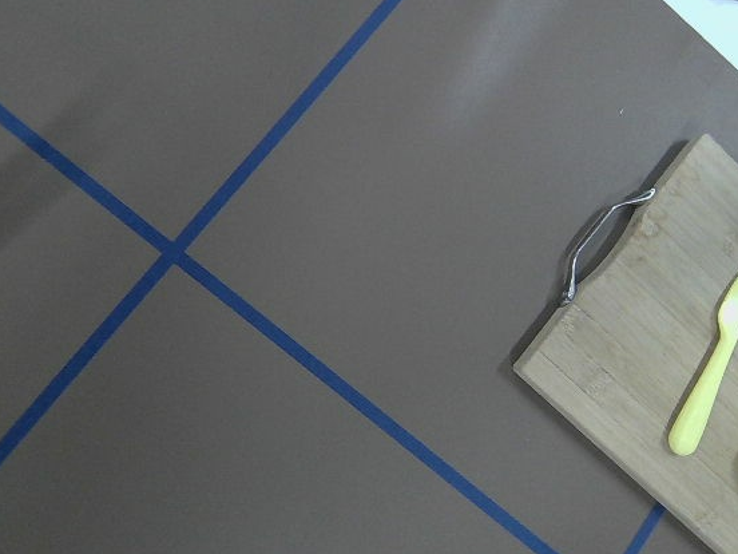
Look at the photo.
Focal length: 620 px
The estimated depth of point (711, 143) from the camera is 49 centimetres.
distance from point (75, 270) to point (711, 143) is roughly 48 centimetres
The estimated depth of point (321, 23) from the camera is 45 centimetres.
